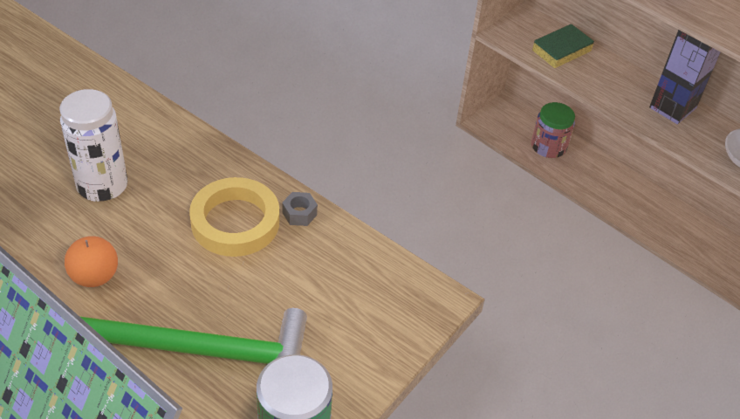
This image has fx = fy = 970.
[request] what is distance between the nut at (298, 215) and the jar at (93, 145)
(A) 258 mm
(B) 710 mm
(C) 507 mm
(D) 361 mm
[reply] (A)
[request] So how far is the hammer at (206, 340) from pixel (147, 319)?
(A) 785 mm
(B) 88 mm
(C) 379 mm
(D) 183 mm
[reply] (B)
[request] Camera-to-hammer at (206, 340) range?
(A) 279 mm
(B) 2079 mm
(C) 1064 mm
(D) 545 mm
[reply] (C)
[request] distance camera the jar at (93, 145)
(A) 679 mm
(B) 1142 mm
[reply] (B)
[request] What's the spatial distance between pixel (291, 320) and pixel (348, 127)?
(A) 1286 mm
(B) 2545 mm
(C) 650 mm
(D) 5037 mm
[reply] (A)
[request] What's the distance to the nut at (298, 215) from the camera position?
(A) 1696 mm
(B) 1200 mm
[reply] (B)
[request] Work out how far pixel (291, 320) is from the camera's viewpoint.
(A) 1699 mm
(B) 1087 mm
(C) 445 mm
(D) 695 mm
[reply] (B)
